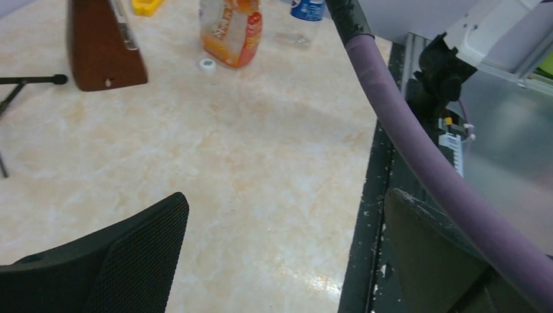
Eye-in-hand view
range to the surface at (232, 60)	24.1 in
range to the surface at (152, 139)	19.7 in
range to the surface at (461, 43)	20.0 in
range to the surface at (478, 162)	23.4 in
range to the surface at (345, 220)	18.8 in
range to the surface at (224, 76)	24.2 in
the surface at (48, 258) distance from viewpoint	2.9 in
